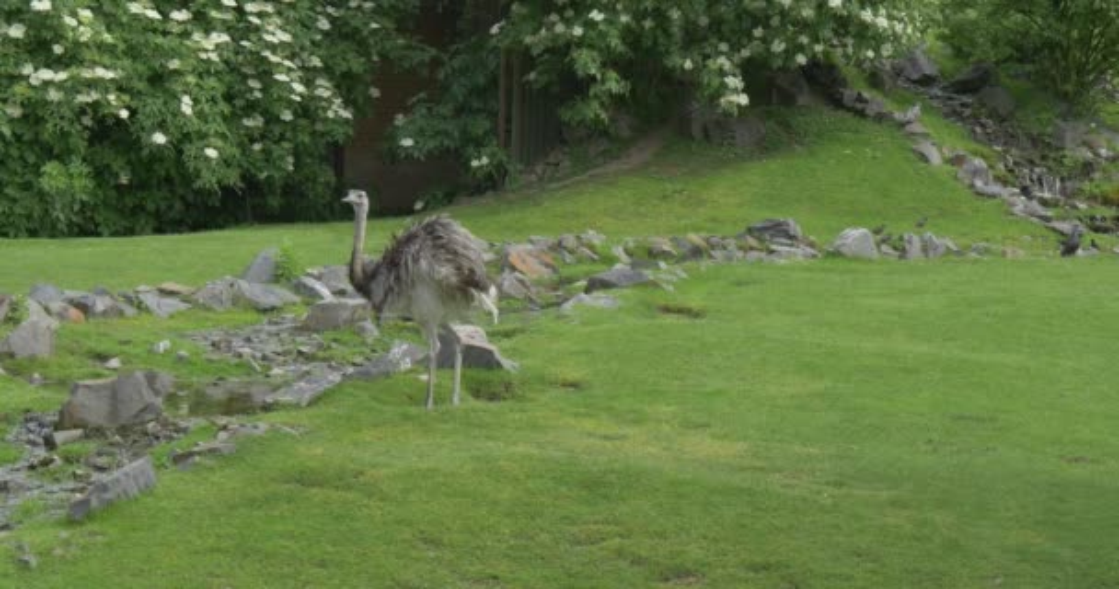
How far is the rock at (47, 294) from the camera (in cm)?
1375.0
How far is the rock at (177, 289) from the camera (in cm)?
1460.9
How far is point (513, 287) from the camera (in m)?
15.148
